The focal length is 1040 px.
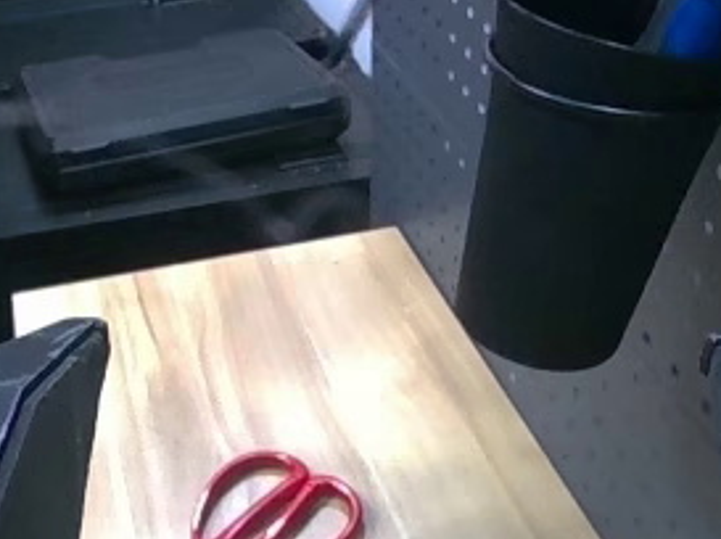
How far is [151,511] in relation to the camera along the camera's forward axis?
22.22 inches

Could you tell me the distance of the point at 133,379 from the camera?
655mm

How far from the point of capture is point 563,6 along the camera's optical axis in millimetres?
357

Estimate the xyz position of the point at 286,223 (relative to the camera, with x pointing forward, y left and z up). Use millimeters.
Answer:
(1079, 77, 48)

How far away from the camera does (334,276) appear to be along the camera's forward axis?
2.470 ft

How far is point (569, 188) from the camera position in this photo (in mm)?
315

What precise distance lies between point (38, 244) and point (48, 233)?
1.5 cm

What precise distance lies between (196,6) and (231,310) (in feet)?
3.016

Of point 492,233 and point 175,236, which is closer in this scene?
point 492,233

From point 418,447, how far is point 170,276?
24.3 centimetres

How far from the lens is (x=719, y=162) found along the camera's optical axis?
39.9 cm

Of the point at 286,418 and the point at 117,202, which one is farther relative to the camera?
the point at 117,202

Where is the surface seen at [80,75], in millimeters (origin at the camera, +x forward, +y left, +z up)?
(1179, 318, 220)

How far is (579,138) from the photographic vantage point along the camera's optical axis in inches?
11.96

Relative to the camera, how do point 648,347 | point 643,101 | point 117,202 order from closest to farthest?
point 643,101 → point 648,347 → point 117,202

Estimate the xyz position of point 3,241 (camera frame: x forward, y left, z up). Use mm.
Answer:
(980, 339, 26)

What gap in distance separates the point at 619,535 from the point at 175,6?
1191 mm

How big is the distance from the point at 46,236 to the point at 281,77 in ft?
1.077

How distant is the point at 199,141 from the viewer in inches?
42.22

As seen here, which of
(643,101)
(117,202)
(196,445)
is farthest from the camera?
(117,202)

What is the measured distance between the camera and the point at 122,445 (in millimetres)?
606

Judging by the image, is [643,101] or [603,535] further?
[603,535]

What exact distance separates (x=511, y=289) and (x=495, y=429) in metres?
0.296
